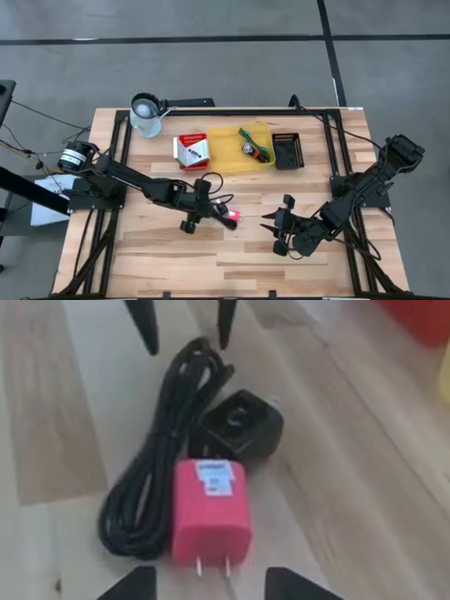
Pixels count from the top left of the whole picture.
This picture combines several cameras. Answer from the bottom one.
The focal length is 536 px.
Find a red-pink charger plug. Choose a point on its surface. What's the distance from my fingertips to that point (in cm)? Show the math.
Where the fingertips would meet: at (214, 585), depth: about 10.9 cm
Red-pink charger plug: at (211, 511), depth: about 22.9 cm
Forward = object depth - fingertip depth = 22.9 - 10.9 = 12.0 cm
Right of the fingertips: about 1.1 cm
Down from the fingertips: about -1.1 cm
Straight-line distance = sqrt(forward^2 + right^2 + down^2) = sqrt(12.0^2 + 1.1^2 + (-1.1)^2) = 12.1 cm
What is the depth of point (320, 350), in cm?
35.7
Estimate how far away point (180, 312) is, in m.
0.38
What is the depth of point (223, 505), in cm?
23.2
